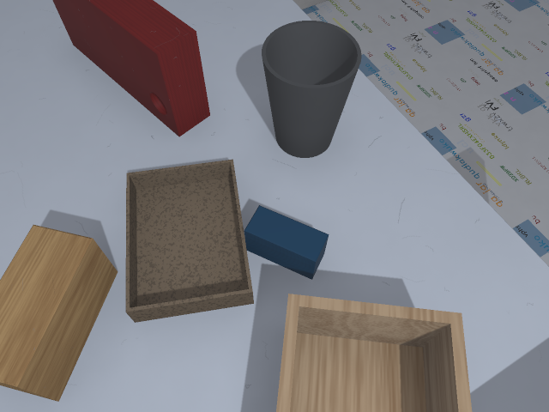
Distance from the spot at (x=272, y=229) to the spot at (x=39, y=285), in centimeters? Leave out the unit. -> 15.4
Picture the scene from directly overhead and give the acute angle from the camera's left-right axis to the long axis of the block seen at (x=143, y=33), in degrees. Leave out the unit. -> 45
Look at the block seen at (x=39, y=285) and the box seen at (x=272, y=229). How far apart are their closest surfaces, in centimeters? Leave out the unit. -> 9.9
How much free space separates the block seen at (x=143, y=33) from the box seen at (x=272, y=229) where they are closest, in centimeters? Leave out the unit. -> 12.0
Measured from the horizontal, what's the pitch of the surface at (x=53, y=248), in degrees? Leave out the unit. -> 0
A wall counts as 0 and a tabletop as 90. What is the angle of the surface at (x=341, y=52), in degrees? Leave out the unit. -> 7
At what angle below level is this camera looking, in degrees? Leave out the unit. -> 59
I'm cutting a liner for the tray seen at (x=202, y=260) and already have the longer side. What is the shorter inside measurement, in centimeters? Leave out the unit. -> 8.1
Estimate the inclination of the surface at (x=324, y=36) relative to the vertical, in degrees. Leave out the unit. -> 7
